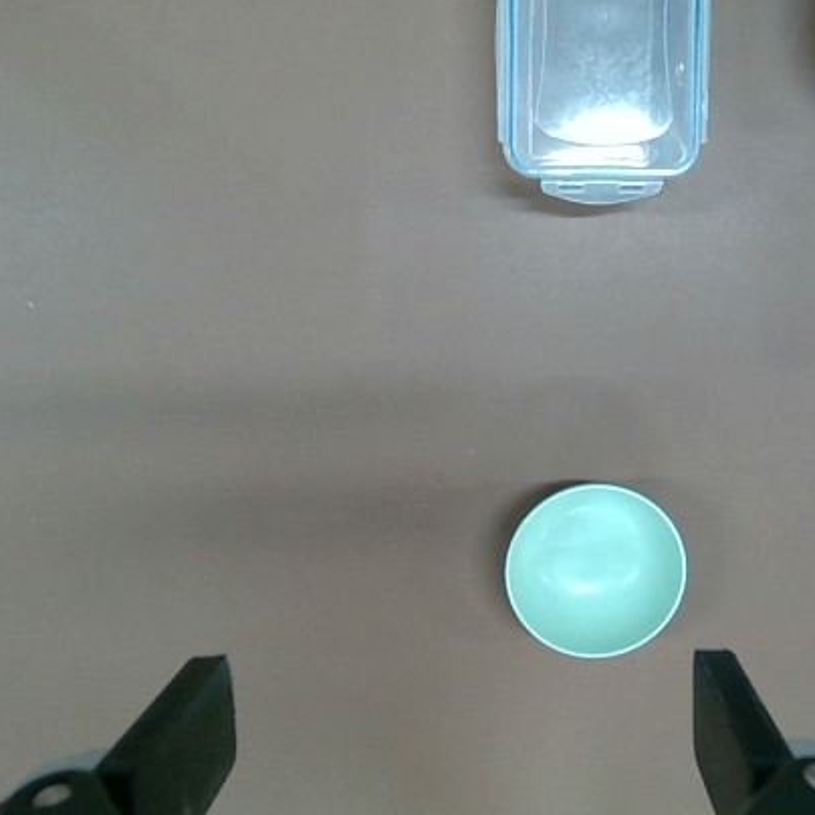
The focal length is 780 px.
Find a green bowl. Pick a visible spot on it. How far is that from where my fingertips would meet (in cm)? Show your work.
Where the fingertips would meet: at (464, 666), depth ≈ 16.4 cm
Green bowl: at (598, 555), depth ≈ 61.8 cm
Forward = object depth - fingertip depth = 61.8 - 16.4 = 45.4 cm
Right of the fingertips ≈ 7.6 cm
Down from the fingertips ≈ 7.7 cm
Total distance = √(forward² + right² + down²) = √(45.4² + 7.6² + 7.7²) = 46.7 cm
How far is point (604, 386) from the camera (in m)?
0.610
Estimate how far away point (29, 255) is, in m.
0.595
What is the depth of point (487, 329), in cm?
60.4
